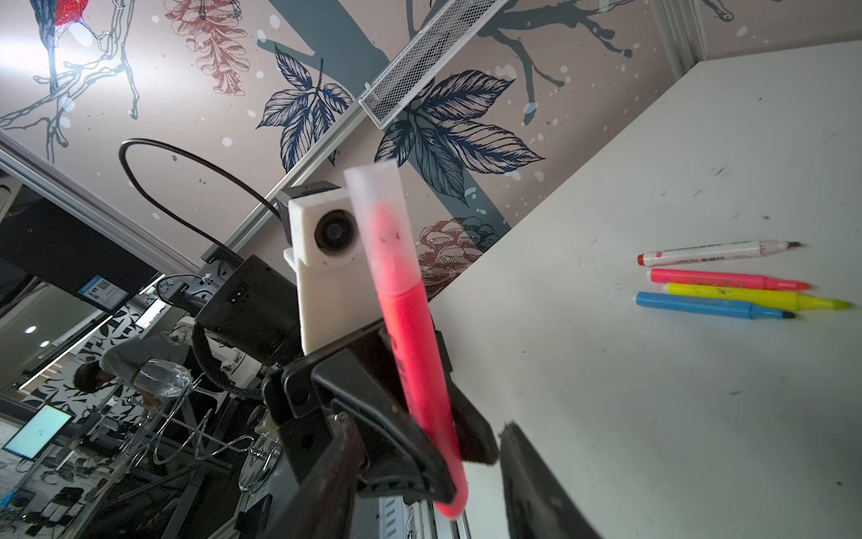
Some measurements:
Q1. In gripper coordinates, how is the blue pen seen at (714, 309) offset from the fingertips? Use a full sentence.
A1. In the end effector's own frame, reaching the blue pen seen at (714, 309) takes a move of 28.0 cm right, 8.1 cm down and 18.0 cm forward.

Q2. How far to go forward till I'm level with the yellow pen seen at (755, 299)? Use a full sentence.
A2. The fingertips would come level with the yellow pen seen at (755, 299) after a forward move of 16.9 cm.

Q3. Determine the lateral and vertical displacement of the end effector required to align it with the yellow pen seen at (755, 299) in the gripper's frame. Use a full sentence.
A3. The sideways and vertical offset from the gripper's axis to the yellow pen seen at (755, 299) is 30.2 cm right and 6.4 cm down.

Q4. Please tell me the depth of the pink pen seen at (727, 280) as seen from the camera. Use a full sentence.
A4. The distance from the camera to the pink pen seen at (727, 280) is 30.0 cm.

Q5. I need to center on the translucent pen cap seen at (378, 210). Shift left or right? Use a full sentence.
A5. The lateral correction needed for the translucent pen cap seen at (378, 210) is to the left.

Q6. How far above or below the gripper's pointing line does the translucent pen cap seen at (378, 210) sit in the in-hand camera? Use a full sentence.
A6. In the gripper's frame, the translucent pen cap seen at (378, 210) sits relative to its pointing line, up or down, at 6.2 cm up.

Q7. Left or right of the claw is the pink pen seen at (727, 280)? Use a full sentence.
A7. To reach the pink pen seen at (727, 280), the hand has to go right.

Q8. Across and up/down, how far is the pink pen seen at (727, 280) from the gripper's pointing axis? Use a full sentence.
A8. To center the pink pen seen at (727, 280) on the tool axis, the gripper moves 30.0 cm right and 6.0 cm down.

